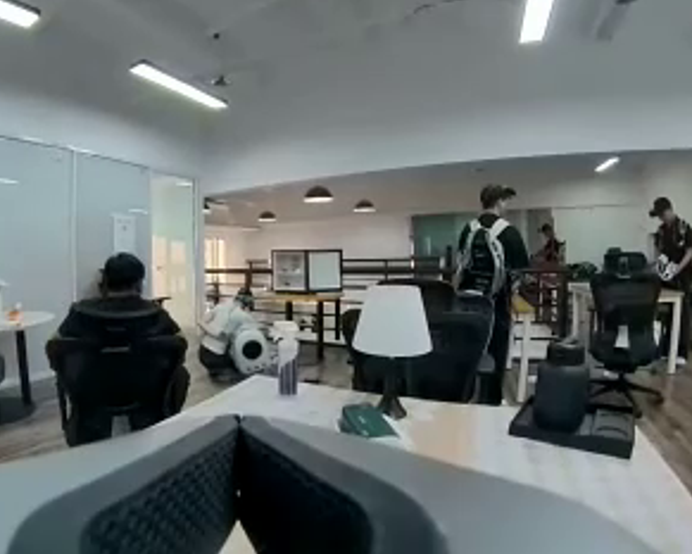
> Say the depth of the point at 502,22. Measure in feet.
11.3 feet
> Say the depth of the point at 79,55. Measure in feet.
9.1 feet
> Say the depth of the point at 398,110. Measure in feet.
13.3 feet
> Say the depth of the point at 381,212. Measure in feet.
20.9 feet
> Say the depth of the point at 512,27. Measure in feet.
11.7 feet
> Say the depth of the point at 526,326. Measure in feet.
9.4 feet
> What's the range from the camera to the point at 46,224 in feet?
8.8 feet
